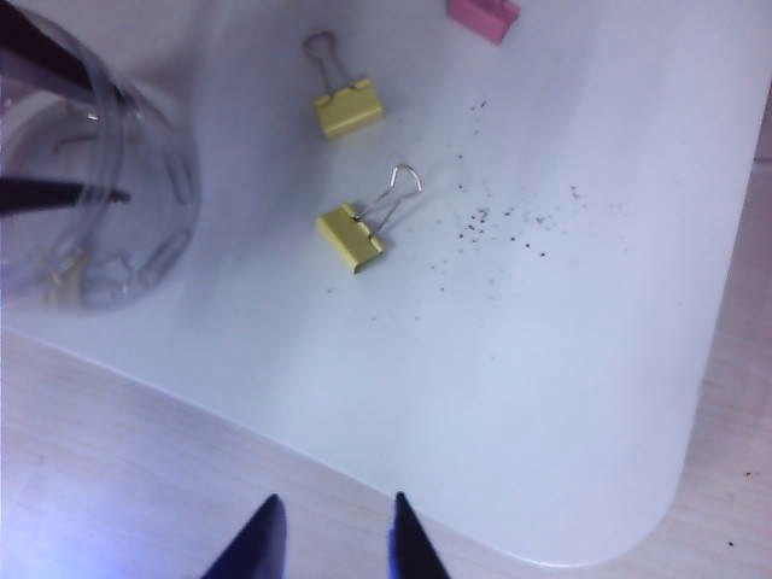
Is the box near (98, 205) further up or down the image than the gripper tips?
Up
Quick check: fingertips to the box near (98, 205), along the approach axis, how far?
Approximately 155 millimeters
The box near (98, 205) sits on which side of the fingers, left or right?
Left
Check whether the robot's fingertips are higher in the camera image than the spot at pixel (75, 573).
Yes
